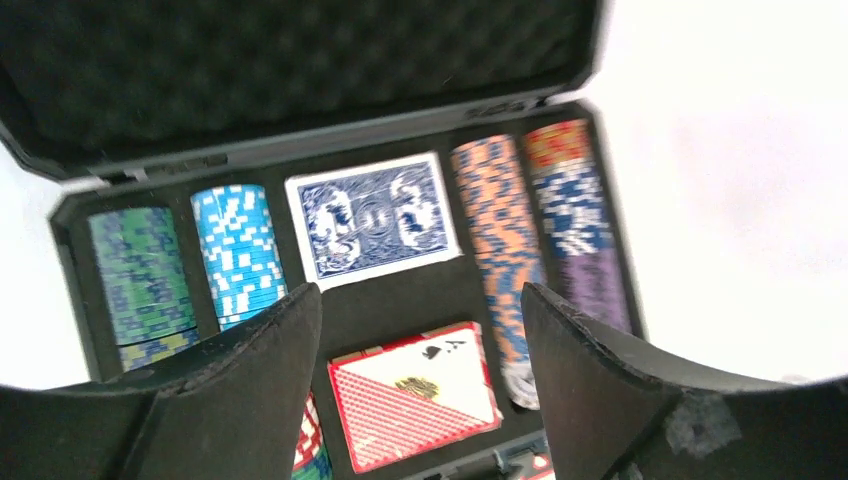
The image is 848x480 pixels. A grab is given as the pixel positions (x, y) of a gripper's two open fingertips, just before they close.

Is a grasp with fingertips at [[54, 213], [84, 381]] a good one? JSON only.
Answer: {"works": false, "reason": "misses"}

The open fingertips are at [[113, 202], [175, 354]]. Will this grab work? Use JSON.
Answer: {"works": true}

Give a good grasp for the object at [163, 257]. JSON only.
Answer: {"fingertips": [[110, 203], [176, 354]]}

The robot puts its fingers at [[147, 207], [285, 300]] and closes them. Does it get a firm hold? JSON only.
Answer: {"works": false, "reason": "slips"}

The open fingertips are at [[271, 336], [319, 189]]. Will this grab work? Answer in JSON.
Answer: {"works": false, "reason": "slips"}

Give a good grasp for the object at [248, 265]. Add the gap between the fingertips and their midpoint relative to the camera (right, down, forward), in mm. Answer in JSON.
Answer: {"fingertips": [[219, 174], [257, 324]], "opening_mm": 87, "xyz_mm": [-105, 5, 239]}

